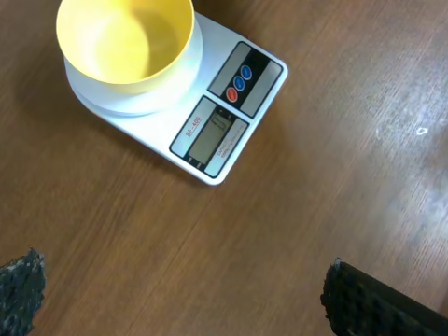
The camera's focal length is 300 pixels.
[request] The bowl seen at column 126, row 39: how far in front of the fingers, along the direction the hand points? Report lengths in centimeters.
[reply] It's 25.5 cm.
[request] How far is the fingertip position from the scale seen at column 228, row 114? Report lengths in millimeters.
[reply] That's about 232 mm.
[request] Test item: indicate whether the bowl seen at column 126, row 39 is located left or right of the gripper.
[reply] Pretty sure it's left.
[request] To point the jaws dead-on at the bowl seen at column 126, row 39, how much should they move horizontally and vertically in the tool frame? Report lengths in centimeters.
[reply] It's 6.2 cm left and 5.5 cm up in the gripper's frame.
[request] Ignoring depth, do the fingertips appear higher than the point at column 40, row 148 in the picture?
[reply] No.
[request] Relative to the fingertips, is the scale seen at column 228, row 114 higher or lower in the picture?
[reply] The scale seen at column 228, row 114 is higher in the picture.
